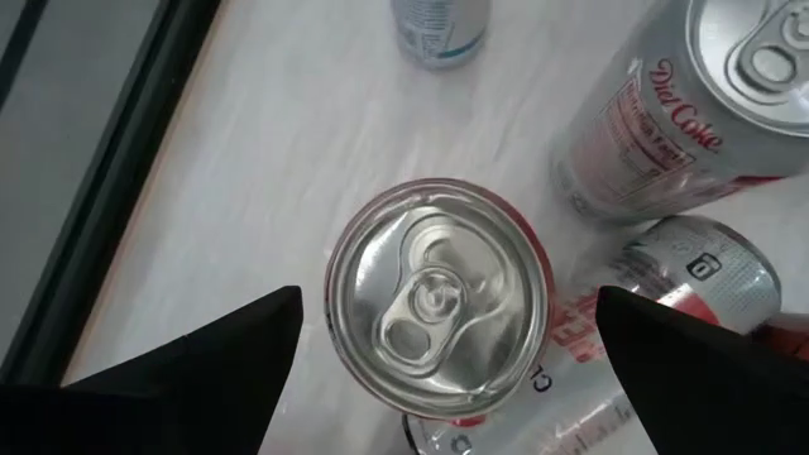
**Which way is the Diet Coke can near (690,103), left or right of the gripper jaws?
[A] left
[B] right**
B

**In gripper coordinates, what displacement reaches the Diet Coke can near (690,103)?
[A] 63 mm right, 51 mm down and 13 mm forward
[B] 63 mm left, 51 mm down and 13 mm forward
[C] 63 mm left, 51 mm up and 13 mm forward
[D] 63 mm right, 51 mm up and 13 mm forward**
D

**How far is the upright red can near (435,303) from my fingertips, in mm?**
10 mm

